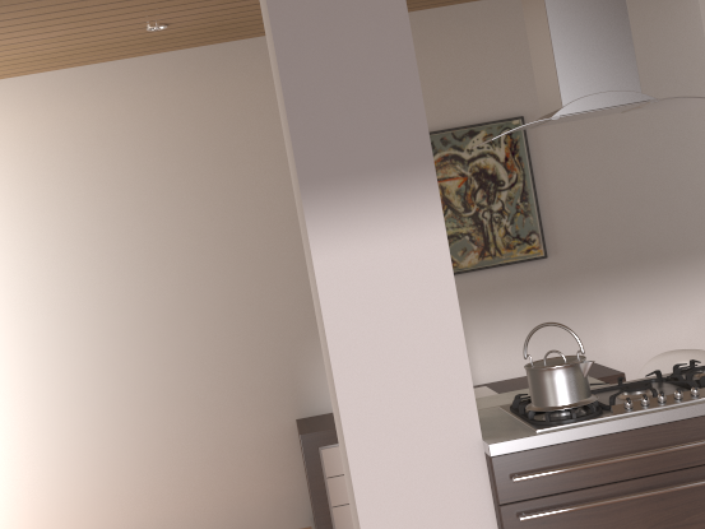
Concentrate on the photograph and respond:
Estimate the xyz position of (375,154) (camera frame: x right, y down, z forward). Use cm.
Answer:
(7, -32, 329)

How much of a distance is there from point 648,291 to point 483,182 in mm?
1120

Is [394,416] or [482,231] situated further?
[482,231]

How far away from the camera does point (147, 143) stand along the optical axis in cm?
613

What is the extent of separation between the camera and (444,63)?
6.26 meters

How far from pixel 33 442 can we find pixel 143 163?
1.63 metres

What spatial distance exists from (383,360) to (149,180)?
3159mm

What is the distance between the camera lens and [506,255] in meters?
6.30

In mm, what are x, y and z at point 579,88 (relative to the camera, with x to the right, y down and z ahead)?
(682, -529, 3413)

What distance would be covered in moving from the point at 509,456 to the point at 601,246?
10.9 ft

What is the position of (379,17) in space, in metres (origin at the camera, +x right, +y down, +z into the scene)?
(0.08, -0.72, 3.28)

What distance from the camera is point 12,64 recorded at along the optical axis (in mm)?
5699

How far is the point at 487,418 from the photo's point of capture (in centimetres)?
365

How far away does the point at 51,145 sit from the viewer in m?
6.08

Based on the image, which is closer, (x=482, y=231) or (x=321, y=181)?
(x=321, y=181)

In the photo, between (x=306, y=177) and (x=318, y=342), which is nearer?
(x=306, y=177)

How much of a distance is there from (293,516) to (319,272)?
129 inches

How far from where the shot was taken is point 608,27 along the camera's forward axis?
3.42 metres

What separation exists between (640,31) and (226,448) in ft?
10.7

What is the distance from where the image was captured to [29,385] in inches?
240

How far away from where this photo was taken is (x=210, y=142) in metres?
6.15
